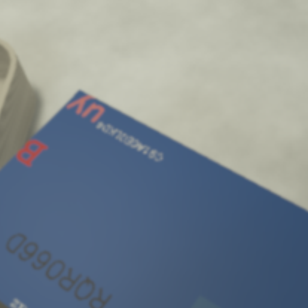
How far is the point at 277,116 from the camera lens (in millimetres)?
375

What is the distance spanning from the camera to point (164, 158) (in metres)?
0.247

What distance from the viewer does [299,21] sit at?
1.388 feet

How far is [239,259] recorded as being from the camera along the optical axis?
8.43 inches

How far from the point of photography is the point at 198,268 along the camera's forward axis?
214mm

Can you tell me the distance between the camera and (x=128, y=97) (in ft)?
1.319

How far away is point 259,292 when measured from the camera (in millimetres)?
205
